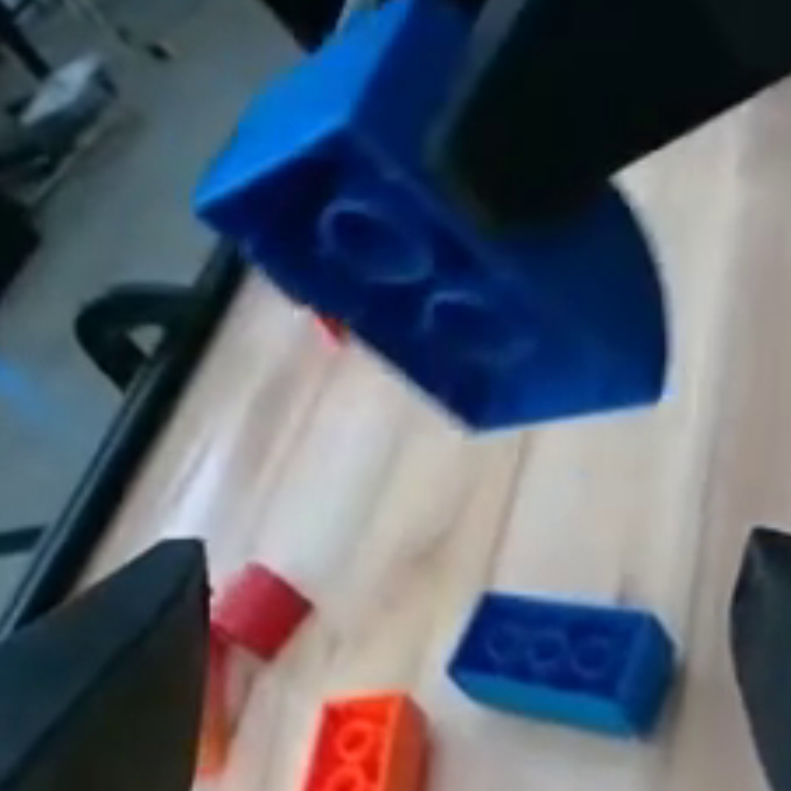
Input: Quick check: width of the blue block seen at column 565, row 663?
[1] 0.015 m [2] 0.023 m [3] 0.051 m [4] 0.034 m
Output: [4] 0.034 m
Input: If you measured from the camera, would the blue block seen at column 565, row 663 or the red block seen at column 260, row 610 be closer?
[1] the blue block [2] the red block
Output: [1] the blue block
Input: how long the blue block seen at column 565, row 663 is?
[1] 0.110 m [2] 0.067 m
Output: [2] 0.067 m
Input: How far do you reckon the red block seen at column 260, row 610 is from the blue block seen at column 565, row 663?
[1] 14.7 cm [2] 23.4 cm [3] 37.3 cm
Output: [1] 14.7 cm
